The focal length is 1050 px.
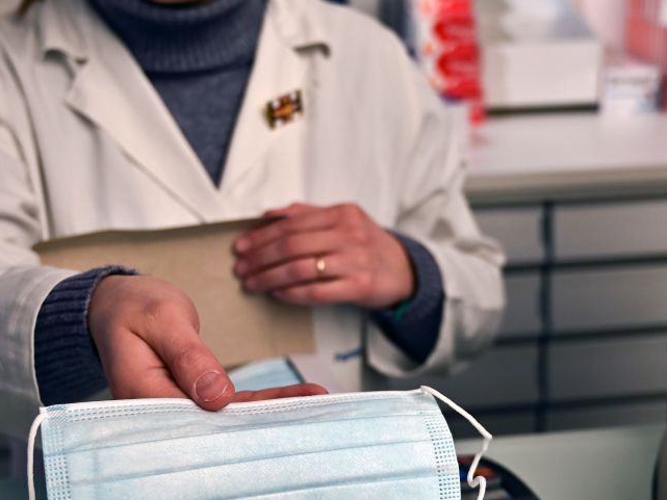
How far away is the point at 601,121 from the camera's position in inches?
108

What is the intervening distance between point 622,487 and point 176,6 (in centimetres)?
73

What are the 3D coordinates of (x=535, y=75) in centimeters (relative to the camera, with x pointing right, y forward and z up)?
(53, 274, 46)

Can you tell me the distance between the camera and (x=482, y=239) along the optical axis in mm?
1392

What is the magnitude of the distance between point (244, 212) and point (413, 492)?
695 mm

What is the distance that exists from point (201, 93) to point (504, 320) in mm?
1298

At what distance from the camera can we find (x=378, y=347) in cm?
129

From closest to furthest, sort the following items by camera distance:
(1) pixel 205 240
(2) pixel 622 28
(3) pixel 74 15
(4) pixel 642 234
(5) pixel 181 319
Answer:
(5) pixel 181 319 < (1) pixel 205 240 < (3) pixel 74 15 < (4) pixel 642 234 < (2) pixel 622 28

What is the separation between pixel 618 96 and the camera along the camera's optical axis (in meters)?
2.77

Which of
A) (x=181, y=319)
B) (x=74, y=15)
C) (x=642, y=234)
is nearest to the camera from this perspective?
(x=181, y=319)

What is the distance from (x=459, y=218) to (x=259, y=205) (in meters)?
0.29

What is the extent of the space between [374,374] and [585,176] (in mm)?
1119

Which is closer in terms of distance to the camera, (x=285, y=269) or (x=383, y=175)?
(x=285, y=269)

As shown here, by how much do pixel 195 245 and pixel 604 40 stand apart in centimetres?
228

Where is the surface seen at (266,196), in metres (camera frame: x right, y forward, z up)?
(-0.08, 1.29, 0.06)

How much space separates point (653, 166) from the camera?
2.30 meters

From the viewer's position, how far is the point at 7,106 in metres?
1.25

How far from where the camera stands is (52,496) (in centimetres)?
60

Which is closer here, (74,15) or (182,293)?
(182,293)

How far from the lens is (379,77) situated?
1.39m

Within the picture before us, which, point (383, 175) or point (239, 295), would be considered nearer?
point (239, 295)

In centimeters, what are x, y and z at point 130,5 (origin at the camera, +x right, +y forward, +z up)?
(-23, 120, 27)

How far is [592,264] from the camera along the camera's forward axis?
95.5 inches
